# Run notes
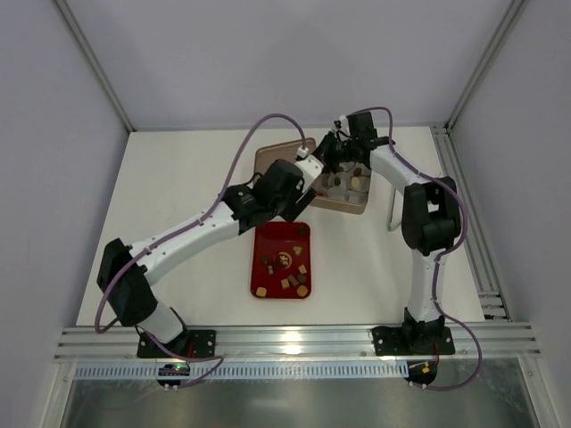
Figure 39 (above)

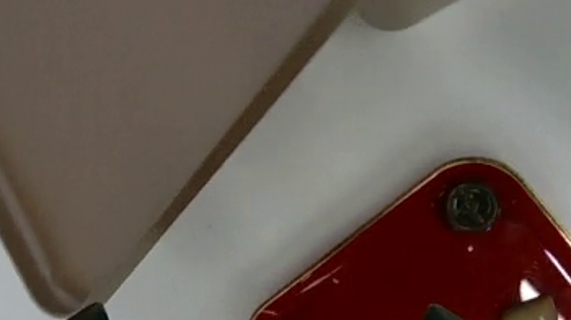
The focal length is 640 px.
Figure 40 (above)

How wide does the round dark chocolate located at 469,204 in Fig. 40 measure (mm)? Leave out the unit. 24
